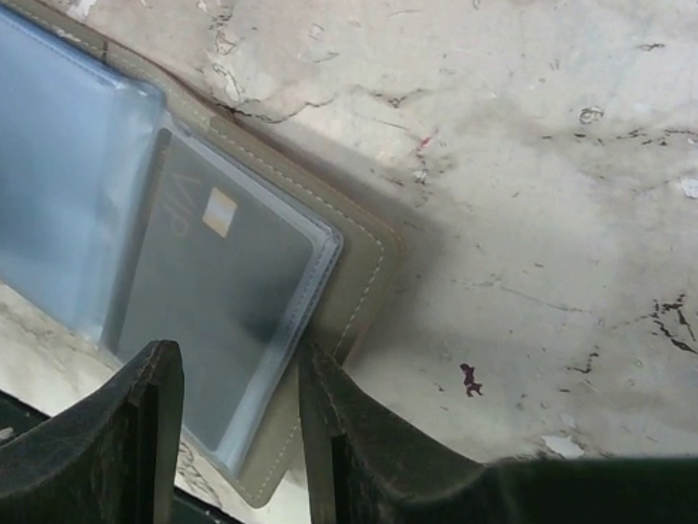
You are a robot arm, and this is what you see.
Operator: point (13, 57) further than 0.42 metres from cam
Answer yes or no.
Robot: no
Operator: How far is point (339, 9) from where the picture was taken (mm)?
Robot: ~138 millimetres
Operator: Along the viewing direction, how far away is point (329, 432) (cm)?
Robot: ~9.1 centimetres
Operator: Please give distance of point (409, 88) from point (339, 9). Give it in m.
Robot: ~0.023 metres
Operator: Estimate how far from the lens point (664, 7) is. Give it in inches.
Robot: ~4.6 inches
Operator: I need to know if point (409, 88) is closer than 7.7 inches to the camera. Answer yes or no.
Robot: yes
